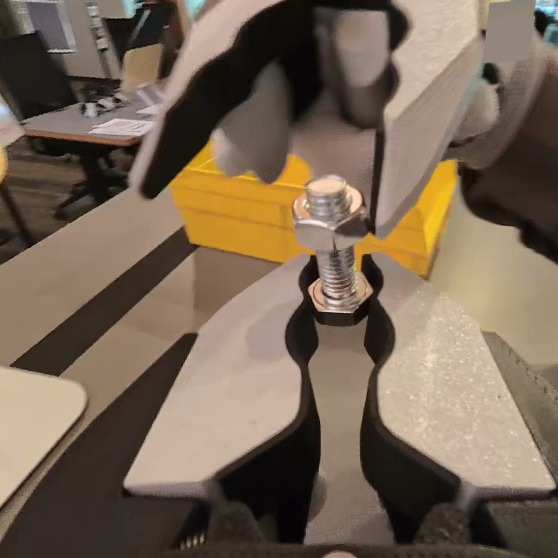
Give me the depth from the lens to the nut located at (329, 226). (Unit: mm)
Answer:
~89 millimeters
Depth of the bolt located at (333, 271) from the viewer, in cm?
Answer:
~10.1 centimeters
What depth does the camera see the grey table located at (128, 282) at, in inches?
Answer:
~18.3 inches
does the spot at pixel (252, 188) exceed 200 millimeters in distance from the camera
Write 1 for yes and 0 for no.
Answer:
1
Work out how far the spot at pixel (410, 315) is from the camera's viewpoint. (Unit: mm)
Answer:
~94 millimeters
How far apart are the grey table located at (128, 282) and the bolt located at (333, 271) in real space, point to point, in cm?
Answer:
~40.1 centimeters
